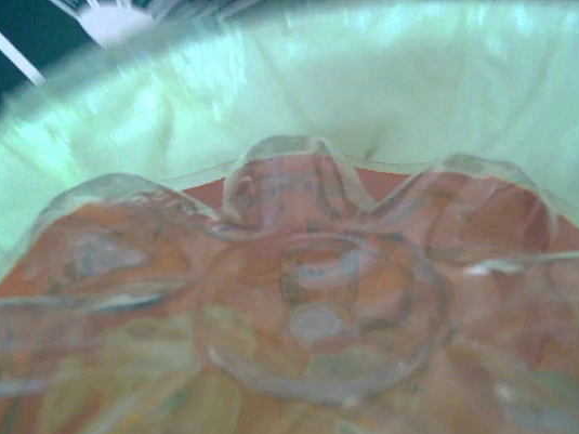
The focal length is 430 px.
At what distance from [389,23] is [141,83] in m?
0.068

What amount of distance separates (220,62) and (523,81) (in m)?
0.079

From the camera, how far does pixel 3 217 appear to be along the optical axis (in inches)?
4.70

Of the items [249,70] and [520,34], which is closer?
[520,34]

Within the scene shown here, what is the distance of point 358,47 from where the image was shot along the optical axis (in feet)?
0.376

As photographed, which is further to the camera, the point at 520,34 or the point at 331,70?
the point at 331,70

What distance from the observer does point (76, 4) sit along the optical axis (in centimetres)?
21.7

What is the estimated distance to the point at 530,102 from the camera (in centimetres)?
10.8

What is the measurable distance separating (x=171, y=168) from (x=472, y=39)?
9.4 centimetres

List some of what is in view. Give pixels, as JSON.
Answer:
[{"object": "orange-labelled plastic bottle", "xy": [318, 321]}]

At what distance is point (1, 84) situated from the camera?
248 mm

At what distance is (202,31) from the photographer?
11.6 cm

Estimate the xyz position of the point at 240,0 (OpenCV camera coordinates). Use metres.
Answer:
(-0.025, -0.112, 0.225)

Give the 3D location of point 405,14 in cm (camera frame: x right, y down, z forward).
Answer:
(2.9, -5.1, 10.8)

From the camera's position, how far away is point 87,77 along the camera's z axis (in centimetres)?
11.9

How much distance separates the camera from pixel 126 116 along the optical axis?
0.403 ft

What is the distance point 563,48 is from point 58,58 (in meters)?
0.242
